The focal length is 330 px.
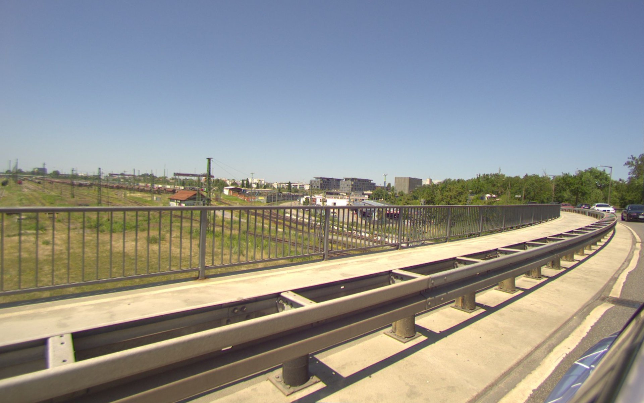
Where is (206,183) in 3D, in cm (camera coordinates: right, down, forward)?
(-2042, -258, 6134)

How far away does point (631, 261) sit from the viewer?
8093 millimetres

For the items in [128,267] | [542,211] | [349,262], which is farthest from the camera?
[349,262]

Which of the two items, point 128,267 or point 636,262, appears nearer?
point 636,262

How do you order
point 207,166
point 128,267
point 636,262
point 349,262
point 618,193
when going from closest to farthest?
point 636,262
point 128,267
point 349,262
point 207,166
point 618,193

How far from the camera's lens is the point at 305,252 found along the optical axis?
148ft

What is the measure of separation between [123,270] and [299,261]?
66.1 feet

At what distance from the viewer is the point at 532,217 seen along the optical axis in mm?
15488

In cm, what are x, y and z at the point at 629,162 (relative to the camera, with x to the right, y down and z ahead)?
(5275, -576, 5628)

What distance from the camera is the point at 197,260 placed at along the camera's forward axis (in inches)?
1639

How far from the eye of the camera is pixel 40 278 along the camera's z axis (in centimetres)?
3112

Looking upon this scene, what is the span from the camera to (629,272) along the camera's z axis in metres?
6.79

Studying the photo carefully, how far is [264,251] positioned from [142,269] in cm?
1662

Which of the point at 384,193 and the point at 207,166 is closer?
the point at 384,193

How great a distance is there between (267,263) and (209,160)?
93.5ft

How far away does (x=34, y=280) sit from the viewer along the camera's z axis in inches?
1210

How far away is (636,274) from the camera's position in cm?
670

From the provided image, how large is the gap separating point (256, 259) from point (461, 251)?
37910mm

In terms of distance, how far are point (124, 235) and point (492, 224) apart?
60.5m

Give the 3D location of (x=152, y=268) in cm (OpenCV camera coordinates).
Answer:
(-1827, 756, 3681)

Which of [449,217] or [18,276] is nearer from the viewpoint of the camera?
[449,217]

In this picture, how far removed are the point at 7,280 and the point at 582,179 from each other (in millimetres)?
93090

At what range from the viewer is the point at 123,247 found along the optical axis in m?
47.2
